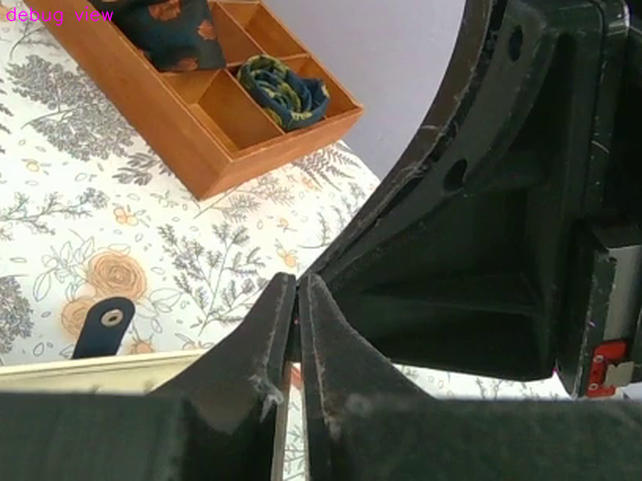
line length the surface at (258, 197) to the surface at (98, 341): 27.3 cm
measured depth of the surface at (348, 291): 17.1 cm
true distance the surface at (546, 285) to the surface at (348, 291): 5.1 cm
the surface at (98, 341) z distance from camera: 27.2 cm
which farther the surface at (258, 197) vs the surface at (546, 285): the surface at (258, 197)
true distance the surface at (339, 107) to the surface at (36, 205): 36.9 cm
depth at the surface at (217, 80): 53.0 cm
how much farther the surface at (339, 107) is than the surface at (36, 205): 28.7 cm
